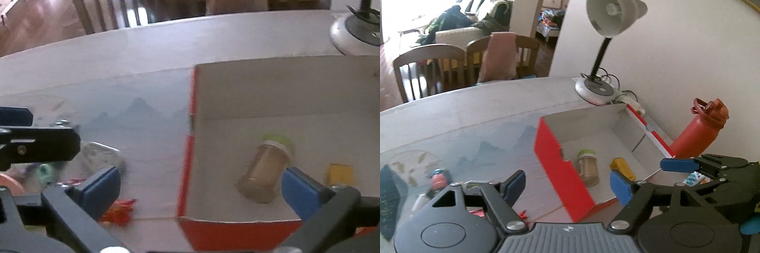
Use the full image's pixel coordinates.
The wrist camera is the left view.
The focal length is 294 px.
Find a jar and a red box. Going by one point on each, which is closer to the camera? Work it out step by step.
Jar: pixel (265, 166), depth ≈ 32.7 cm
Red box: pixel (228, 231), depth ≈ 23.3 cm
Comparison: 23.3 < 32.7
Closer to the camera: red box
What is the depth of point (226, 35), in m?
0.589
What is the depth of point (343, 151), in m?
0.364
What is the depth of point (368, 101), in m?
0.385
